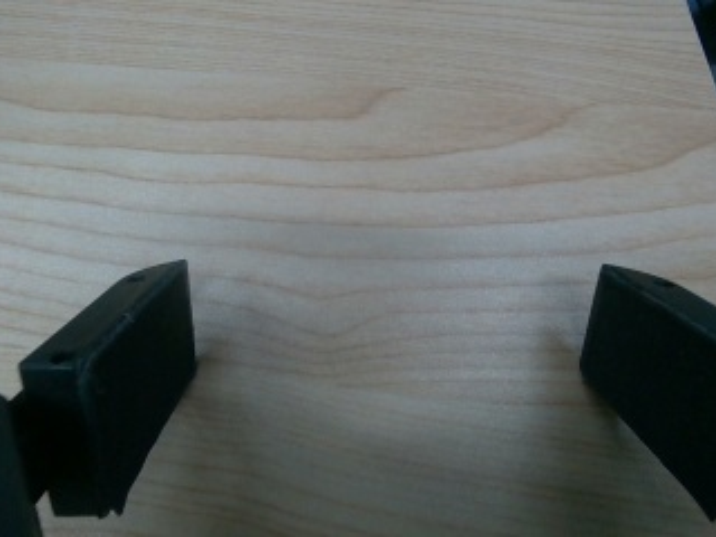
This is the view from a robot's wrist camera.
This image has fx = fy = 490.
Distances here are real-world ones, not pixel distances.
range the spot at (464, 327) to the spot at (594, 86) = 8.6 cm
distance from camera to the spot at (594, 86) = 14.1 cm
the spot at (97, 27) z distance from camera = 14.9 cm
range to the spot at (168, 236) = 11.4 cm
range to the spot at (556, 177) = 12.5 cm
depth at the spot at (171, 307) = 7.9 cm
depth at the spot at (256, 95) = 13.6 cm
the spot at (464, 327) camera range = 10.6 cm
